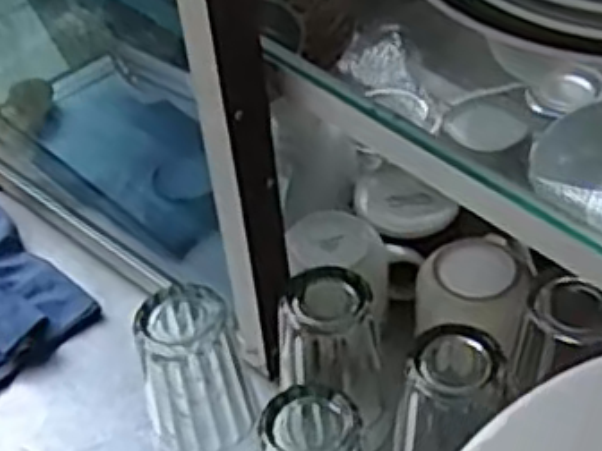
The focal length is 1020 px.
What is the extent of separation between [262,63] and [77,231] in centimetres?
35.9

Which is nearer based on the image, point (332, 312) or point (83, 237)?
point (332, 312)

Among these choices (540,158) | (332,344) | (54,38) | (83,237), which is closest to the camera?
(332,344)

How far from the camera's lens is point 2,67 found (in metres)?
0.942

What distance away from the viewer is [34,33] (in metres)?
0.965

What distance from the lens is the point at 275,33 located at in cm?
83.5

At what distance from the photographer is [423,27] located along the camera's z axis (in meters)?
0.977

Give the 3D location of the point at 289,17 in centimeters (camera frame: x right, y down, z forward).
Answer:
(-0.9, -17.0, 83.2)

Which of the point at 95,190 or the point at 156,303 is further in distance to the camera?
the point at 95,190

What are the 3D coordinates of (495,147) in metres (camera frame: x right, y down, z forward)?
(0.145, -0.058, 0.754)

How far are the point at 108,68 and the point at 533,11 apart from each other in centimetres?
53.4

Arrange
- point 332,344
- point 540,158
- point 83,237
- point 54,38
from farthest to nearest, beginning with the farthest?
point 54,38, point 83,237, point 540,158, point 332,344

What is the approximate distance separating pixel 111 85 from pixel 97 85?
0.054 ft

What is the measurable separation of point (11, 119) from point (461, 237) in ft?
1.500

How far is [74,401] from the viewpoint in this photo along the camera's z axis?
73.9 cm

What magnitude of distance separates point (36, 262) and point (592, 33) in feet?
1.539

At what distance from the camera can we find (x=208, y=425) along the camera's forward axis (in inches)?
25.97

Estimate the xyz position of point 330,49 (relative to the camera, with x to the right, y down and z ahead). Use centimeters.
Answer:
(2.6, -15.5, 90.0)

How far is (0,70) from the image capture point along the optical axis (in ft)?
3.091

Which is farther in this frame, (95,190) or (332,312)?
(95,190)

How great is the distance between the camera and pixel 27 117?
0.954 m

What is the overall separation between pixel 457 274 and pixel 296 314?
0.136 metres

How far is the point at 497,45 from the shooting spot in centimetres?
74.1
